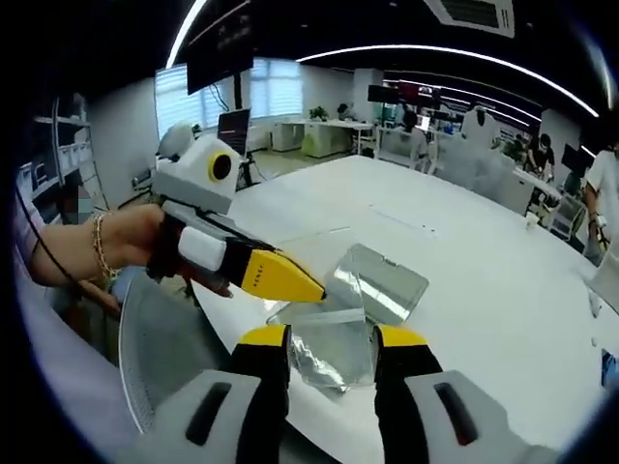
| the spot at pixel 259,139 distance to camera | 4.39m. |
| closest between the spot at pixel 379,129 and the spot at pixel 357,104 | The spot at pixel 379,129. |
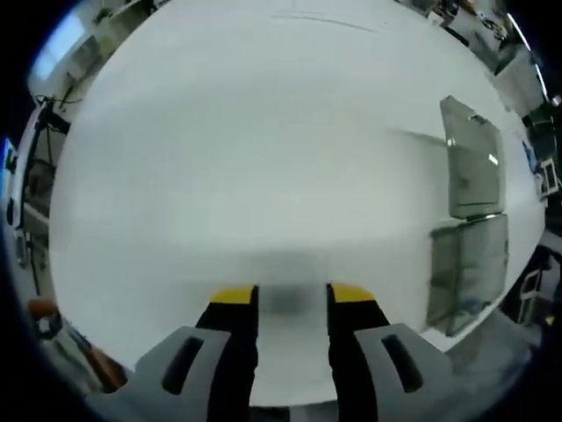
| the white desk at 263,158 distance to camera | 0.16m. |
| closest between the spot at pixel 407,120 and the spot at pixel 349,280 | The spot at pixel 349,280. |
